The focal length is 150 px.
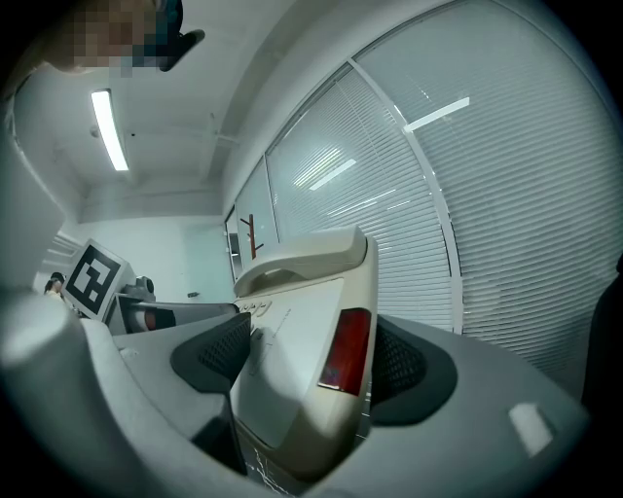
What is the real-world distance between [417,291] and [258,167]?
1713 mm

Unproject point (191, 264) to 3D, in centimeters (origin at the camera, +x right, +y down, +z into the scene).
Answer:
(-216.8, 35.1, 223.5)

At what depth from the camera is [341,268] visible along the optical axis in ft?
0.294

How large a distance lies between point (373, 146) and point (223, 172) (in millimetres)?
3044

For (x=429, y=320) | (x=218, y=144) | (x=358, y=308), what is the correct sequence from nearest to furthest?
(x=358, y=308), (x=429, y=320), (x=218, y=144)

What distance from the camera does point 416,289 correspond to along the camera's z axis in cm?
52.7

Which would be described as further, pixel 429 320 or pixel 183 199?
pixel 183 199

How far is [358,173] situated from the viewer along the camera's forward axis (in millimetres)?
672

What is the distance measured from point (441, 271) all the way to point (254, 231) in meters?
1.621

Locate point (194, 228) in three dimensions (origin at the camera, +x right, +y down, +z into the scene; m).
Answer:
(-2.227, -0.323, 2.380)

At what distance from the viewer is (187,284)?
2115 millimetres

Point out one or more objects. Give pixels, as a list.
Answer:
- red panel (346, 349)

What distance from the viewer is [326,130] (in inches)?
30.49

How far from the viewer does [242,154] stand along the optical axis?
5.724 ft

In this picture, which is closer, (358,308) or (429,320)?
(358,308)

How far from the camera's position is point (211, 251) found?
99.06 inches

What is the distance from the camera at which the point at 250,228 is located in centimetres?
116.3

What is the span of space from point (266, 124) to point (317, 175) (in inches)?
41.70
